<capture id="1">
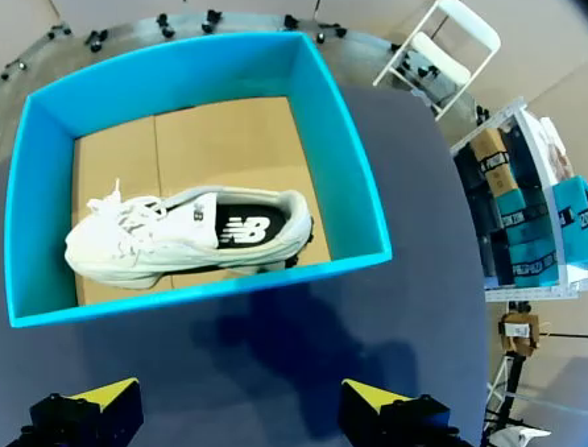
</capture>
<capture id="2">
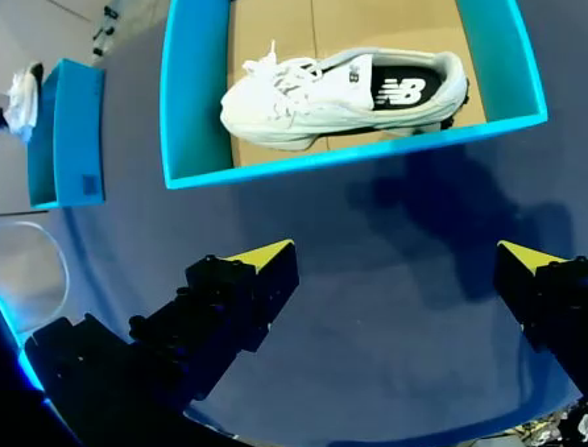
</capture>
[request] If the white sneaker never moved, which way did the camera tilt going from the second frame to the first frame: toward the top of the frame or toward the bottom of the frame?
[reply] toward the top of the frame
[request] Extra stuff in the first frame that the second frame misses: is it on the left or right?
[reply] right
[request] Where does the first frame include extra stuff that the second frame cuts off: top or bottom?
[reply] top
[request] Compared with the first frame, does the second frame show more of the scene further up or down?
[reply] down
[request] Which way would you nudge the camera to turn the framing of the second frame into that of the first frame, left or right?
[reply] right
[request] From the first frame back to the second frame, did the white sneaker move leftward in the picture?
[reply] no
